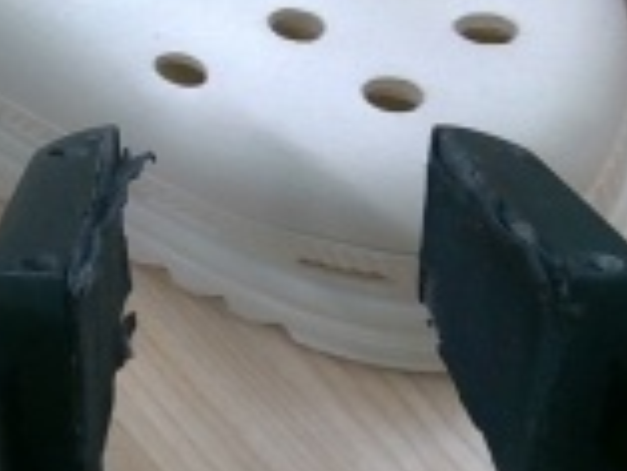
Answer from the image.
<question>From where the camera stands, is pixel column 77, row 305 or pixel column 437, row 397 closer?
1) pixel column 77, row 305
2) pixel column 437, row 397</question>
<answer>1)</answer>
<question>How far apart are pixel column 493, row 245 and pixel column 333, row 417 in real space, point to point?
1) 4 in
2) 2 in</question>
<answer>1)</answer>
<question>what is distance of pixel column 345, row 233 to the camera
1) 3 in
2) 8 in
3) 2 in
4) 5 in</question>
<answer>4)</answer>
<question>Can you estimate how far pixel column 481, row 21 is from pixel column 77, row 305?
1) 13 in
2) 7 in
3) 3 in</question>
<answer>3)</answer>
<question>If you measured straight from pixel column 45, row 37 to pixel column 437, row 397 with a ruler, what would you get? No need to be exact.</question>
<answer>4 in</answer>
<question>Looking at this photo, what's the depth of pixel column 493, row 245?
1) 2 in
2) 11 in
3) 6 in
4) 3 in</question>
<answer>4)</answer>
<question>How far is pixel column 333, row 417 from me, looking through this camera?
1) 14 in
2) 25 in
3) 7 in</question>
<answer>3)</answer>
